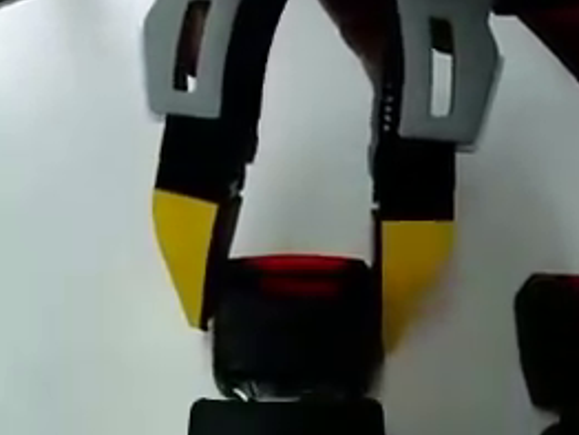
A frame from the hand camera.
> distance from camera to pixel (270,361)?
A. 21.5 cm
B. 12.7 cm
B.
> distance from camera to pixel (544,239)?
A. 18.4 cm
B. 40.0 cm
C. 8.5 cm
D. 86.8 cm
A.
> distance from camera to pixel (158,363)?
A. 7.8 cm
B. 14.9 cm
B.
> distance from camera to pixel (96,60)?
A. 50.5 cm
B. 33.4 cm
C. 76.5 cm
B.
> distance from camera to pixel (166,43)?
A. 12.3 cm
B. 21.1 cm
A.
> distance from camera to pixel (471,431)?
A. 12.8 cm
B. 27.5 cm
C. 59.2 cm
A.
